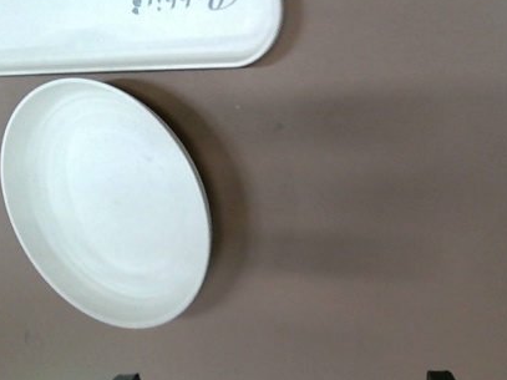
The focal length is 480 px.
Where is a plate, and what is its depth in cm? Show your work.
Location: (107, 208)
Endpoints: (47, 84), (165, 320)
Size in pixels = √((165 − 47)² + (320 − 84)²) = 264 px
Real size ≈ 19.3 cm
Distance = focal length × real size ÷ size in pixels = 480 × 19.3 ÷ 264 = 35.1 cm
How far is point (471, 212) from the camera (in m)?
0.284
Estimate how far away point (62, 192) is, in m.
0.395
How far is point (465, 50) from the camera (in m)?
0.259
